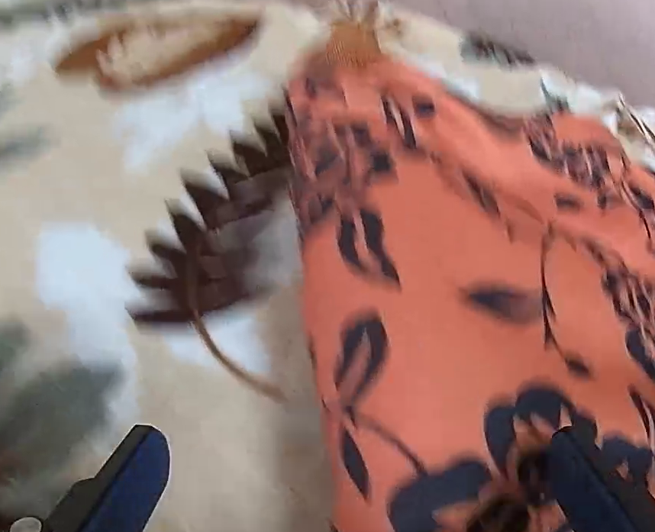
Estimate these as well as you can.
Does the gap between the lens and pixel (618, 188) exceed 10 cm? yes
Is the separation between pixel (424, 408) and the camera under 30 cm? yes
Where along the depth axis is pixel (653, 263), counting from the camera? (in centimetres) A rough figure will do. Looks like 20 cm.
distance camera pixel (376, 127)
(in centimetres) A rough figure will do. Depth: 19 cm.
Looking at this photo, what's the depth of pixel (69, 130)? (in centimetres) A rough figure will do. Its depth is about 22 cm.
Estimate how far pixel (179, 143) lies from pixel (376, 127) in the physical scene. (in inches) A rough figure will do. 4 in or so.
